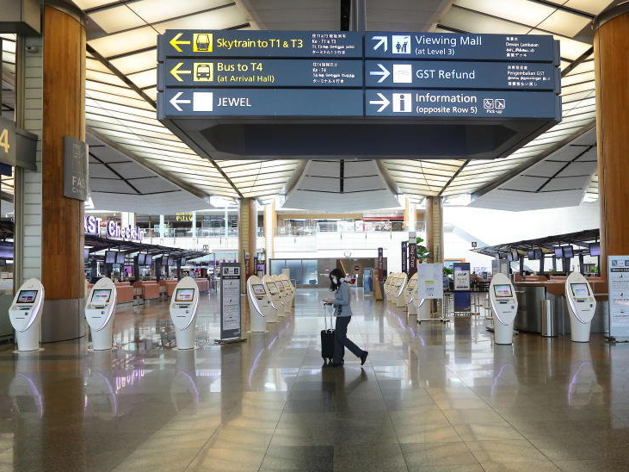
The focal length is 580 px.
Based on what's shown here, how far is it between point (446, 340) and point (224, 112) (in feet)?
20.8

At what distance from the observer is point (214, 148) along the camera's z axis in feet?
27.2

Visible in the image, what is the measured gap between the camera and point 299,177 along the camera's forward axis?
28924mm

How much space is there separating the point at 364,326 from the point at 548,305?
460 cm

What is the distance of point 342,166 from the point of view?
1026 inches

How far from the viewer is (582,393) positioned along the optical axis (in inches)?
234

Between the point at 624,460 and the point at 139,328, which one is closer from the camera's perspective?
the point at 624,460

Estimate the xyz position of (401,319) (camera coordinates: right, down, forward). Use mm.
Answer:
(2445, 2332, 16053)

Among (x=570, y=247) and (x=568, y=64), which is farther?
(x=570, y=247)

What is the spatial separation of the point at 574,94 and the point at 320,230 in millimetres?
36999

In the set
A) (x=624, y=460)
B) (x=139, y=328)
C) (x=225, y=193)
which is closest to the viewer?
(x=624, y=460)

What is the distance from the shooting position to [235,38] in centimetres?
725

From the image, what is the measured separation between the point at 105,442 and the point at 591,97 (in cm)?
1684

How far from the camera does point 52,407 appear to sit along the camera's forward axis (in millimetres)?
5755

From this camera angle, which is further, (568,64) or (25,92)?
(568,64)

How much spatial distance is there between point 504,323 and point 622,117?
4.98m

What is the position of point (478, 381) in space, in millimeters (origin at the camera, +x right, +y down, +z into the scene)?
(1957, 1736, 6755)

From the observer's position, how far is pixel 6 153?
9.87 metres

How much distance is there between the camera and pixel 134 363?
28.3 feet

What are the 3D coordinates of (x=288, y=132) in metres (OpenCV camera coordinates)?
(-0.36, -1.46, 8.17)

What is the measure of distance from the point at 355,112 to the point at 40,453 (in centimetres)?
492

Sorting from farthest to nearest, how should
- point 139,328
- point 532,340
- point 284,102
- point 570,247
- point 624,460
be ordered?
point 570,247
point 139,328
point 532,340
point 284,102
point 624,460

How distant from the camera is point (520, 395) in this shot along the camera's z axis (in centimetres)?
592
